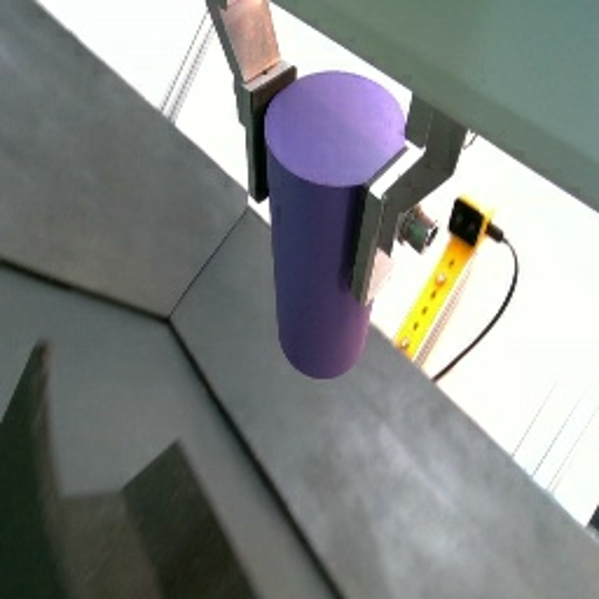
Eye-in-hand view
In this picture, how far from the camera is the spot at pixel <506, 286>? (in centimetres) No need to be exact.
49 centimetres.
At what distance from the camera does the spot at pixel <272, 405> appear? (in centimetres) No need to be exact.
38 centimetres.
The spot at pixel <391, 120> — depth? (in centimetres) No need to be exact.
13 centimetres.
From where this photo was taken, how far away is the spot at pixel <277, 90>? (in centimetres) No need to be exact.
13 centimetres.
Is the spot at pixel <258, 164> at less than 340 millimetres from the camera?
Yes.
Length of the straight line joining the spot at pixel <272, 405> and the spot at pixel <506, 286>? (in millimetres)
339 millimetres.
